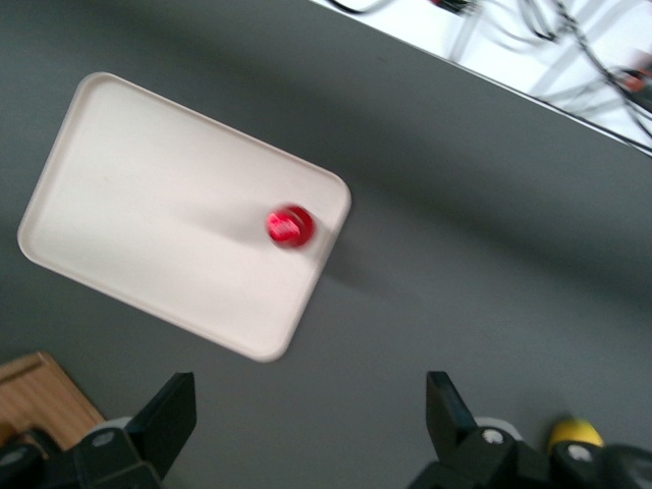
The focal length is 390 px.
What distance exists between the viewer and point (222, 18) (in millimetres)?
513

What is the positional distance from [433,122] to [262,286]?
31.9 cm

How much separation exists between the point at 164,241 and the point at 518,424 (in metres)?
0.550

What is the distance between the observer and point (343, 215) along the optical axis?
0.528 m

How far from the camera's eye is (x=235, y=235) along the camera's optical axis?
52.4cm

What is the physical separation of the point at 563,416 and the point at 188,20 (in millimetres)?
747

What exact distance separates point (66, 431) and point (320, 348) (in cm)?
32.3

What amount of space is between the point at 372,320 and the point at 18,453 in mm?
466

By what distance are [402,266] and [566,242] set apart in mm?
232

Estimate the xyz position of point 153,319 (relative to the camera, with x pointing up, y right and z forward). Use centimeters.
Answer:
(-10.0, -23.8, 52.5)

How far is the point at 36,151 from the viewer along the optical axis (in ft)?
1.672

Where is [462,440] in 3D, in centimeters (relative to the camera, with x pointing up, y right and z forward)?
(-4.9, 3.3, 9.7)

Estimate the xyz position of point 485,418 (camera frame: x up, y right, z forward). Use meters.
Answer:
(-0.243, 0.217, 0.547)

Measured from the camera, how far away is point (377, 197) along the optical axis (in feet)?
1.737

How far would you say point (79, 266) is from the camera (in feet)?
1.699

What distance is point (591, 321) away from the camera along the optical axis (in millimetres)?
547

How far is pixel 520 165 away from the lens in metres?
0.535

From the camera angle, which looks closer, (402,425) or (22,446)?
(22,446)

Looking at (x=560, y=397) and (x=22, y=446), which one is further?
(x=560, y=397)

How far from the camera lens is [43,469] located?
93 millimetres
